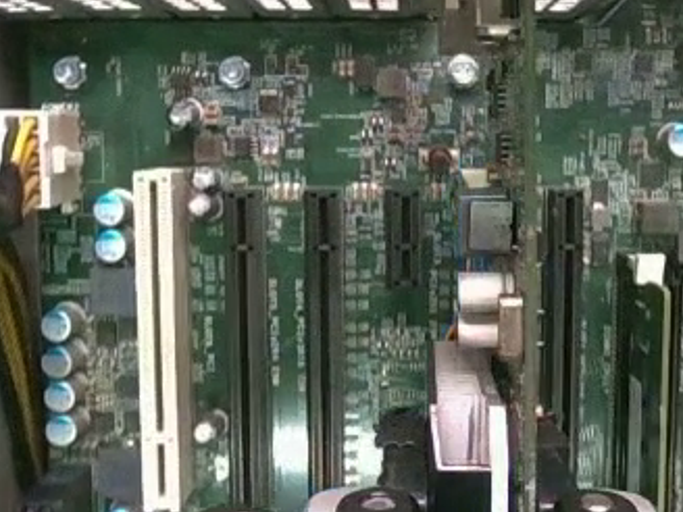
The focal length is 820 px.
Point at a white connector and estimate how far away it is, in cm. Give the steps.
Location: (163, 186)
Opposite edges: (160, 169), (167, 510)
Size in the image = sqrt((167 - 160)^2 + (510 - 169)^2) = 341 px
Actual size ≈ 8.6 cm
Depth = focal length * actual size / size in the image = 820 * 8.6 / 341 = 20.7 cm
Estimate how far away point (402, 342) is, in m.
0.21
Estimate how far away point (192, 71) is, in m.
0.21
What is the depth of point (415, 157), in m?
0.21
